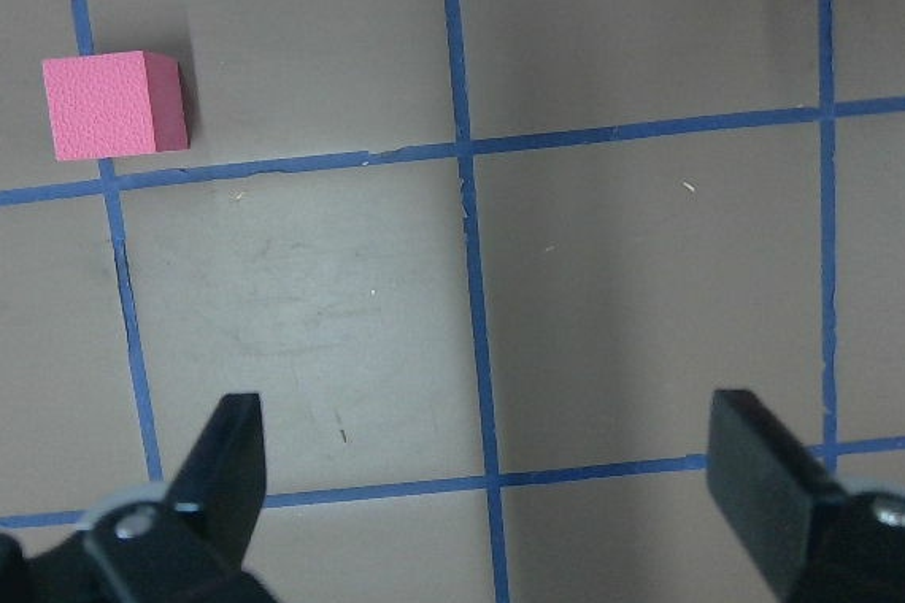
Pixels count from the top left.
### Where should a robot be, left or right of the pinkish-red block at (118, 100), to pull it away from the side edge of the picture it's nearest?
Right.

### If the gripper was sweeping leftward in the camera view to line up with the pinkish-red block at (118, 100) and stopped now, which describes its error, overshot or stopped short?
Stopped short.

